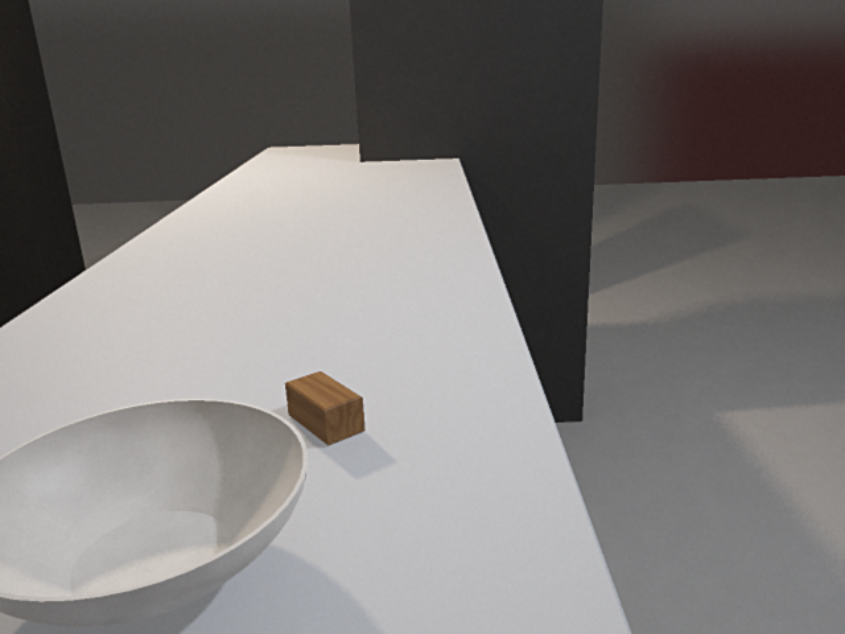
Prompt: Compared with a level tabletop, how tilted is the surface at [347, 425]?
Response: 90°

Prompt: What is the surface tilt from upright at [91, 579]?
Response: 90°

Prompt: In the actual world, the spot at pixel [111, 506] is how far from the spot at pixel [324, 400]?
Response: 14.0 centimeters

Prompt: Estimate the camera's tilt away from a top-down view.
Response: 69°

